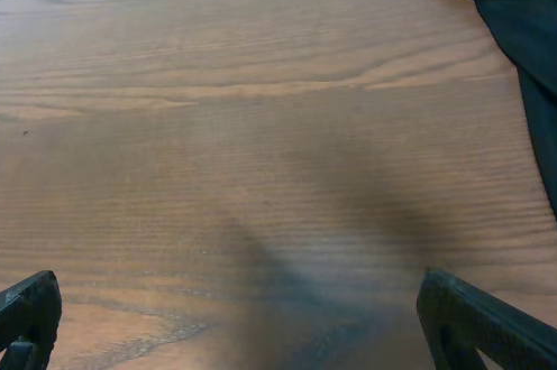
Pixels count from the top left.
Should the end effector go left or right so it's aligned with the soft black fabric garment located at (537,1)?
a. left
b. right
b.
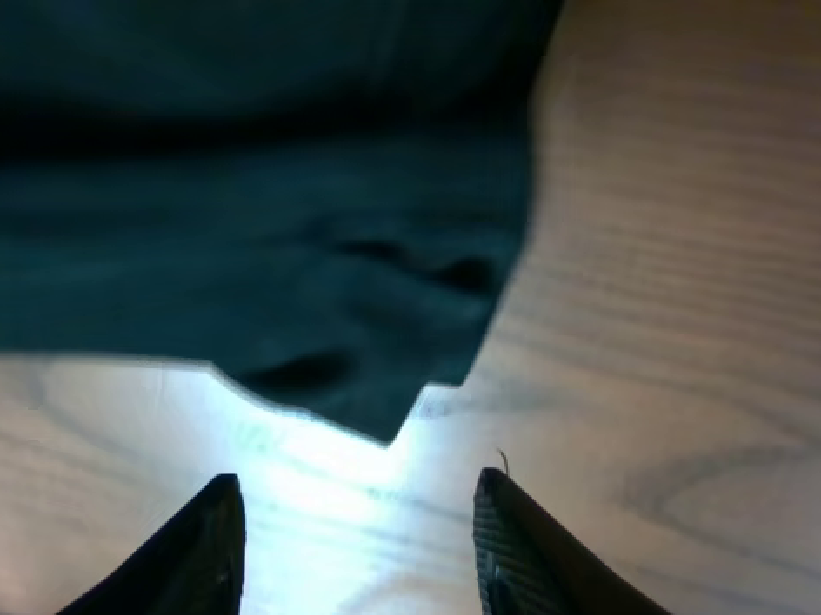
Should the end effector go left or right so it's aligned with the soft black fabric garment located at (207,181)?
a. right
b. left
b.
